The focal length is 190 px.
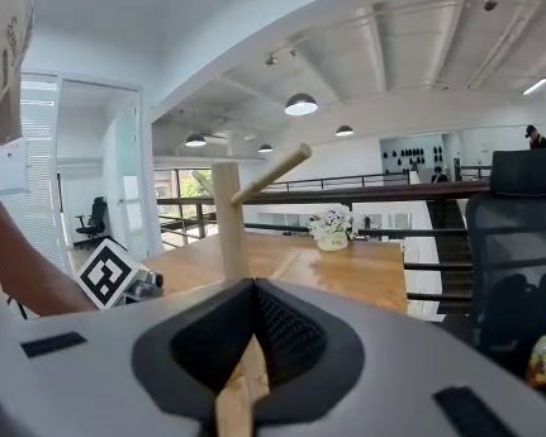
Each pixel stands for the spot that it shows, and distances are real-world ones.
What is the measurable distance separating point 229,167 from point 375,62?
17.819 ft

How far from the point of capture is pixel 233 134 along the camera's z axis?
5188mm

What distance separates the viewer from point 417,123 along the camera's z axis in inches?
192.88

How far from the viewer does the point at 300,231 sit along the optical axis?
1205 mm

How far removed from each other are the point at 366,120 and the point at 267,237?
6.49 metres

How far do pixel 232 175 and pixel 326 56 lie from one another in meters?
4.67

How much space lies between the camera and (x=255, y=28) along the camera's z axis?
94.4cm

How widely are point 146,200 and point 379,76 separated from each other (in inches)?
233.50

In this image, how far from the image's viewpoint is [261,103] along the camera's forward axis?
5.07 m

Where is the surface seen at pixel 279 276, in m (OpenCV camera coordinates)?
(0.022, 0.193, 0.632)

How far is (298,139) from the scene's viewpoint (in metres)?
6.86

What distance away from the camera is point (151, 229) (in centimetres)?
197.3

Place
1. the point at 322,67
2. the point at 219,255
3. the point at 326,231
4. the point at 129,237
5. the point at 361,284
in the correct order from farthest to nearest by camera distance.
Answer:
1. the point at 322,67
2. the point at 129,237
3. the point at 219,255
4. the point at 326,231
5. the point at 361,284

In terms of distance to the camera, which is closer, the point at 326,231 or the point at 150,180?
the point at 326,231

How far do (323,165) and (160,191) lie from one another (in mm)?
5885

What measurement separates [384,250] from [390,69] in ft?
18.08

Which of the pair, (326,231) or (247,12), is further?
(247,12)

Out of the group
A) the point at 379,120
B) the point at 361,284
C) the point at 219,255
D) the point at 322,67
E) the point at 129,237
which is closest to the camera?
the point at 361,284

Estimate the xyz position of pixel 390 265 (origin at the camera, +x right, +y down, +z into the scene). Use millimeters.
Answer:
(396, 167, 602)

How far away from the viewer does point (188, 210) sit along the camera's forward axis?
609.8 cm

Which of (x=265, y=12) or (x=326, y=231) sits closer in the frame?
(x=326, y=231)

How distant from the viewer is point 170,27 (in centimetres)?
150.8

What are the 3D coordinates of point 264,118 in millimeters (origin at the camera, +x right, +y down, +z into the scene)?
(-285, -3547, 6196)
